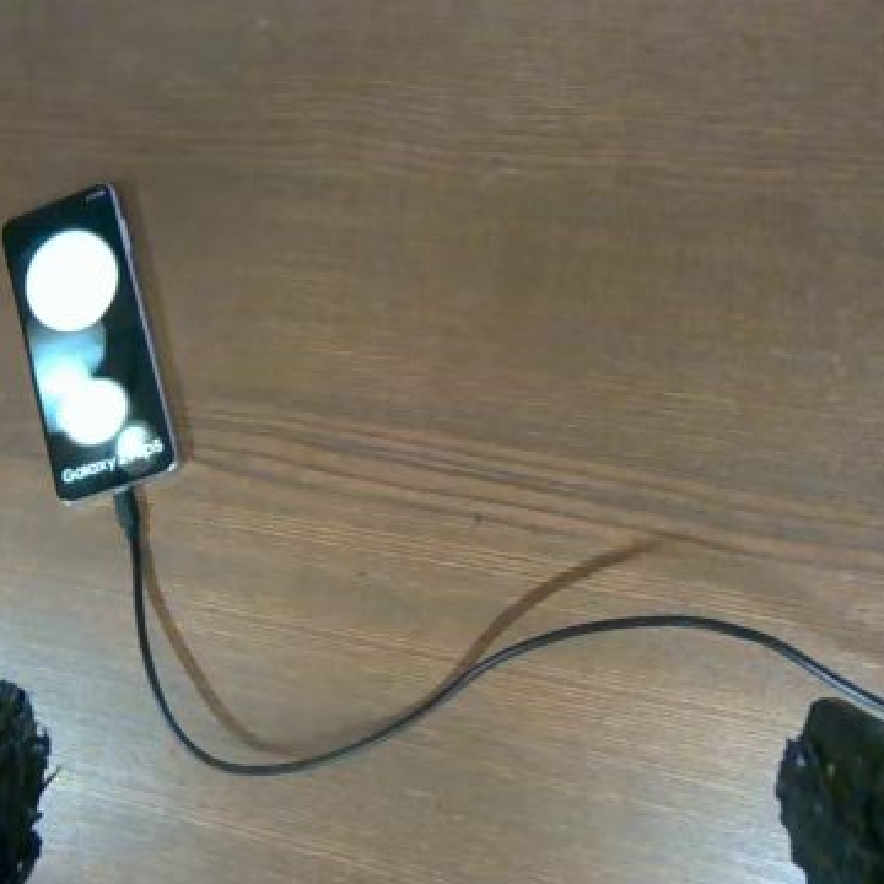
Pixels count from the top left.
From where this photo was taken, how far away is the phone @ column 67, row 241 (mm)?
436 mm
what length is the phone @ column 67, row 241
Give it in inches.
6.5 in
